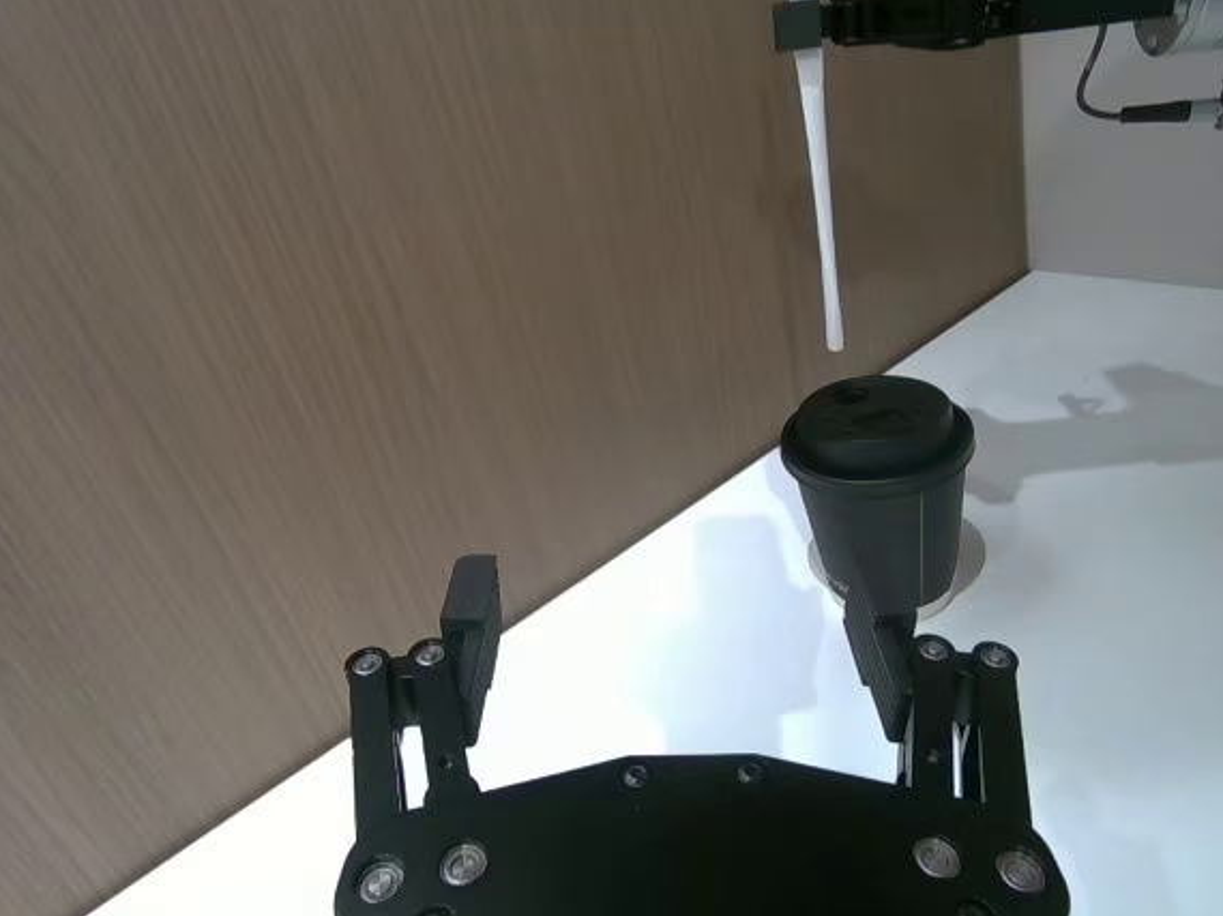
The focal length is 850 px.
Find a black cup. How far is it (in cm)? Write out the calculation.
Location: (876, 449)
Edges: (803, 495), (962, 495)
Size in the image = 962 - 803 = 159 px
True size ≈ 7.1 cm
Depth = focal length * true size / size in the image = 850 * 7.1 / 159 = 38.0 cm
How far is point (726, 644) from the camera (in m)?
0.43
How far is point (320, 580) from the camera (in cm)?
41.2
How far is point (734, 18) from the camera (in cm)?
49.7
